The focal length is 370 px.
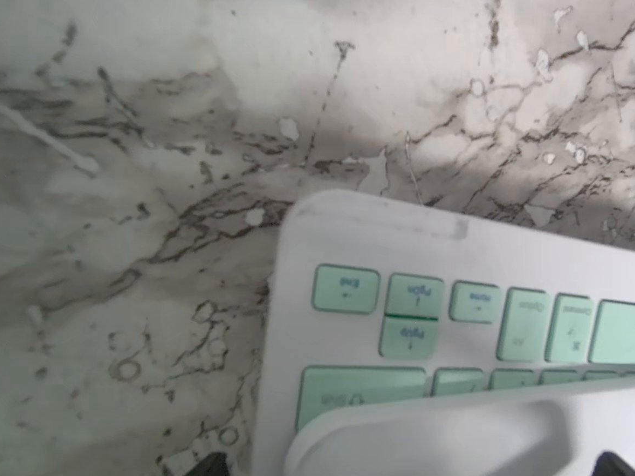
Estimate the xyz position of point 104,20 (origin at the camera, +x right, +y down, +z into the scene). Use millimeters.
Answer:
(-43, -43, 96)

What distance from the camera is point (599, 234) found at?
0.120 m

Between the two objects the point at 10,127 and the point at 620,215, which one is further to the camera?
the point at 620,215

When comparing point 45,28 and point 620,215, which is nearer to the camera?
point 45,28

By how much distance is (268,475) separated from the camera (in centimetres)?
7.8

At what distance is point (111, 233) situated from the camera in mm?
100

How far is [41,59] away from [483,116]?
0.356ft

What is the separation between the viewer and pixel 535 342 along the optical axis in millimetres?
83

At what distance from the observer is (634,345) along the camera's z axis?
8.9 centimetres

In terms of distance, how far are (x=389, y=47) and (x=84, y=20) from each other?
6.9cm

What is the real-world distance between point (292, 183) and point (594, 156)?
0.108 m

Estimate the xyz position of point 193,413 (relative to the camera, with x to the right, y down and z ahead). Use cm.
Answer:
(-3.2, 4.5, 10.7)

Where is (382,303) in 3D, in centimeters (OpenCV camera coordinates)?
(1.5, 1.3, 7.8)

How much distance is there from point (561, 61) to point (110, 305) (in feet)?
0.485

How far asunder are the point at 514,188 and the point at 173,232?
10.2 cm

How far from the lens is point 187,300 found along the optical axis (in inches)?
4.08

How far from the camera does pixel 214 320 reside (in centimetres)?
10.5

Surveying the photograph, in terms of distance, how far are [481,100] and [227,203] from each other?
8.0 cm

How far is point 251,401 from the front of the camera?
109mm

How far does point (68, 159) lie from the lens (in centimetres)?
9.7
